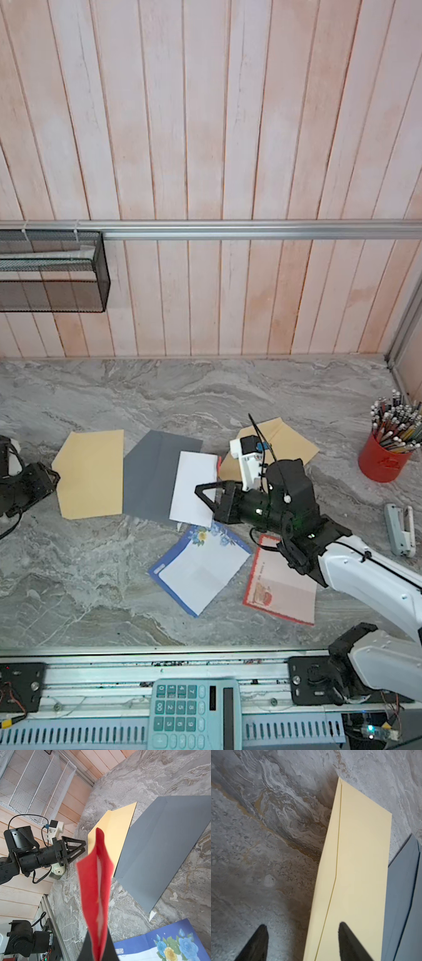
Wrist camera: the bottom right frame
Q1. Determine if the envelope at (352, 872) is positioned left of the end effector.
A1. No.

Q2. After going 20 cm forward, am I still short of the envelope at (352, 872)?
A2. No.

